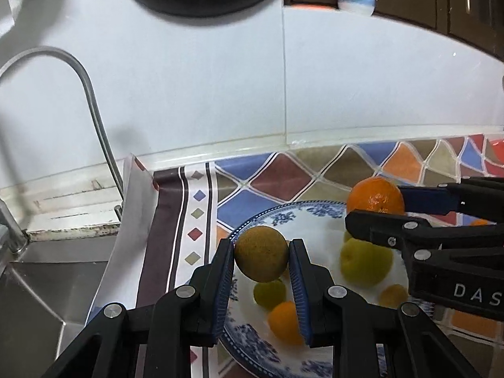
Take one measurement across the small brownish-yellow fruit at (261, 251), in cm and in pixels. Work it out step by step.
Real size ≈ 2.8 cm
Edge pixels: (261, 225), (261, 281)
Size in the image = 281 - 225 = 56 px
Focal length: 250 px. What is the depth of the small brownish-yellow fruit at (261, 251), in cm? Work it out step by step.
Depth = focal length × real size / size in the image = 250 × 2.8 / 56 = 12.5 cm
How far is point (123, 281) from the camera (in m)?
0.210
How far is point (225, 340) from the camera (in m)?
0.159
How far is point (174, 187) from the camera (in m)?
0.335
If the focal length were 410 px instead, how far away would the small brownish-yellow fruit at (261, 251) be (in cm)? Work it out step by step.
Depth = focal length × real size / size in the image = 410 × 2.8 / 56 = 20.5 cm
